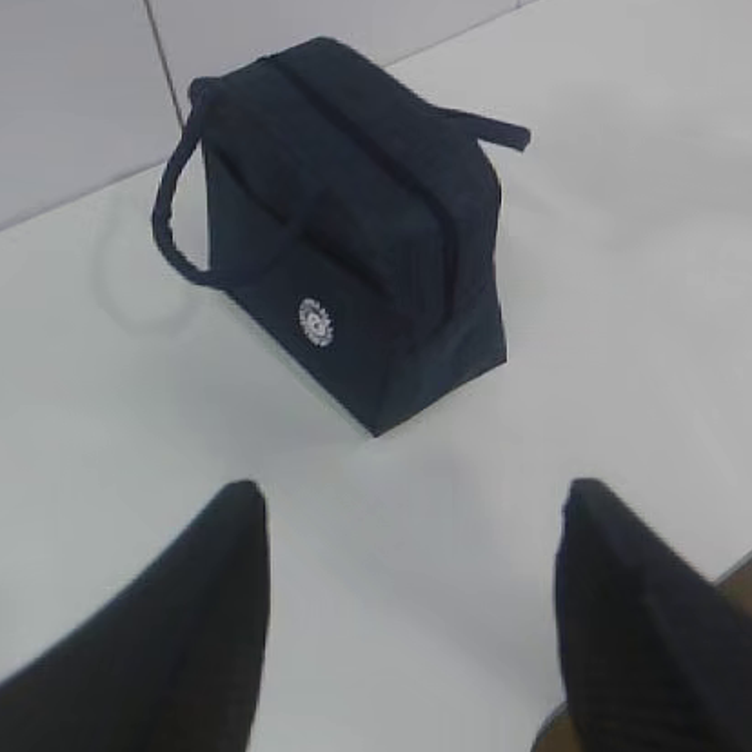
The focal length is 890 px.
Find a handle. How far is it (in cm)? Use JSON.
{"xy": [222, 278], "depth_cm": 61.0}
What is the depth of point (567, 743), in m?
0.485
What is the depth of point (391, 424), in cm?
59.0
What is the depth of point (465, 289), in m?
0.526
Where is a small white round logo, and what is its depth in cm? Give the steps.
Position in the image: (315, 320)
Edge pixels: (305, 301), (328, 346)
Apparent span = √((328 − 305)² + (346 − 301)²) = 51 px
Actual span ≈ 3.3 cm
Depth = focal length × actual span ÷ apparent span = 890 × 3.3 ÷ 51 = 57.6 cm
